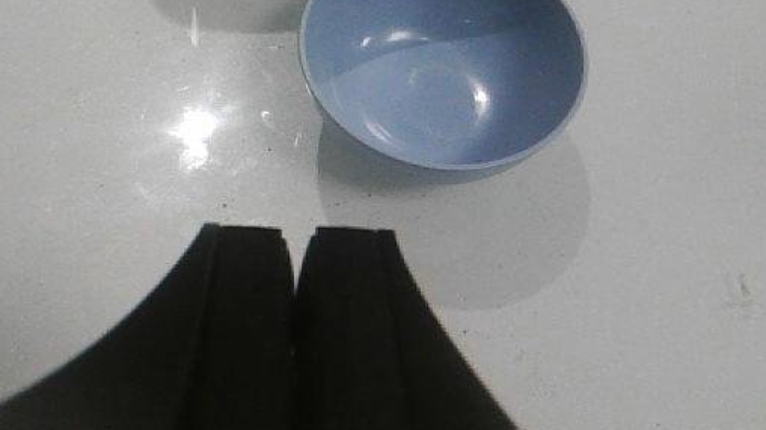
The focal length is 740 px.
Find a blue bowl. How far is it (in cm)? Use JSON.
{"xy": [444, 55], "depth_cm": 40.5}
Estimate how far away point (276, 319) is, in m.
0.091
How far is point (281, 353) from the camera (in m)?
0.085
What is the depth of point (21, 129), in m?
0.387
